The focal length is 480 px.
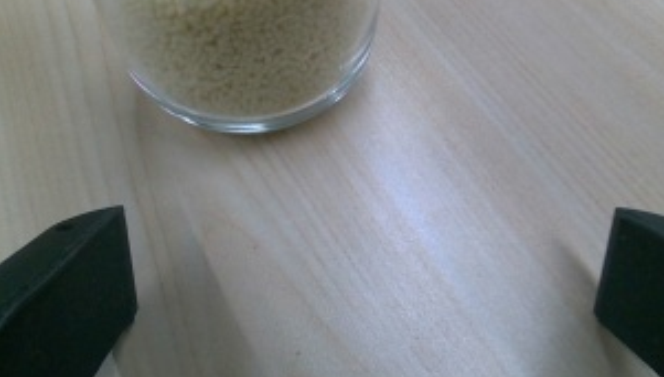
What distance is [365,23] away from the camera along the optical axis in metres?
0.137

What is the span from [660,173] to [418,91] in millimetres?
80

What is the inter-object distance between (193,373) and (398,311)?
55 millimetres

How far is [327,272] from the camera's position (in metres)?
0.133

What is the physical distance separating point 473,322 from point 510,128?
6.6cm

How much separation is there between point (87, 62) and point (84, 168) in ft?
0.144

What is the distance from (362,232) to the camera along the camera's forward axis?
139mm

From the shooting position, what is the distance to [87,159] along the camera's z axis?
14.8 cm

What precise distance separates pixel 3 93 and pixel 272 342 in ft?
0.411

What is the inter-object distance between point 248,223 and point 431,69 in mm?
84

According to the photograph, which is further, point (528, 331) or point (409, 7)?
point (409, 7)

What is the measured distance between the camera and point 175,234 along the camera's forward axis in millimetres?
137

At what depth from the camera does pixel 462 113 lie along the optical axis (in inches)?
6.30

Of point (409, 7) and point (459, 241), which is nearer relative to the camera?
point (459, 241)

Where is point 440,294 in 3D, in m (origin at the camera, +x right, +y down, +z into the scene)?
(0.029, 0.029, 0.131)

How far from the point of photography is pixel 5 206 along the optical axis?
0.140 m

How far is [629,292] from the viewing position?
0.088m

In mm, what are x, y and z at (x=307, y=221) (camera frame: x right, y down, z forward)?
(-7, 10, 140)

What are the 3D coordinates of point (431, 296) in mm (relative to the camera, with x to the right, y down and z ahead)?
(27, 29, 131)

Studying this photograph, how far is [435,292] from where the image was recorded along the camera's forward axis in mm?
131

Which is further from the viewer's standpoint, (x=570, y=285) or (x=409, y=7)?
(x=409, y=7)
